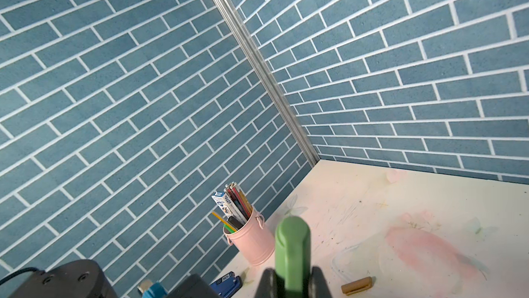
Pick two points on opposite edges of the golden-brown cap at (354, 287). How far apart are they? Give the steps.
True span ≈ 6.1 cm
Endpoints: (342, 292), (373, 281)
Span in the image = √((373 - 342)² + (292 - 281)²) = 33 px
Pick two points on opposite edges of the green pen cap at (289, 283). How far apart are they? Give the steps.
True span ≈ 1.1 cm
Endpoints: (276, 283), (310, 283)
Span in the image = 310 - 276 = 34 px
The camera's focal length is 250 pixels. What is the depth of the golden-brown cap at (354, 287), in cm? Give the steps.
Distance = focal length × true span / span in the image = 250 × 6.1 / 33 = 46.2 cm
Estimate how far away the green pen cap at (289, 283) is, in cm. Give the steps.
Distance = focal length × true span / span in the image = 250 × 1.1 / 34 = 8.1 cm
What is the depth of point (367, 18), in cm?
49.4
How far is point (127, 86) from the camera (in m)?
0.643
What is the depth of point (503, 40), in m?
0.369
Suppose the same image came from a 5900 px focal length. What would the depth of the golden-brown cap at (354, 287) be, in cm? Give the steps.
Distance = focal length × true span / span in the image = 5900 × 6.1 / 33 = 1090.6 cm
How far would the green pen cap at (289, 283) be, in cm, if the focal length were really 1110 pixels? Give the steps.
Distance = focal length × true span / span in the image = 1110 × 1.1 / 34 = 35.9 cm
